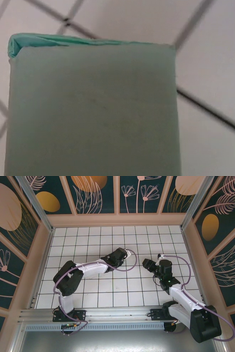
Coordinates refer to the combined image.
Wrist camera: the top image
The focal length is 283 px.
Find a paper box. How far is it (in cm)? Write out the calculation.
Location: (92, 164)
Endpoints: (5, 162), (180, 162)
Span in pixels = 180 - 5 = 175 px
Actual span: about 3.9 cm
Distance = focal length * actual span / span in pixels = 283 * 3.9 / 175 = 6.3 cm
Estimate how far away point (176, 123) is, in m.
0.064
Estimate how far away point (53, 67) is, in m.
0.068
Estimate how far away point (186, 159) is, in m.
0.162
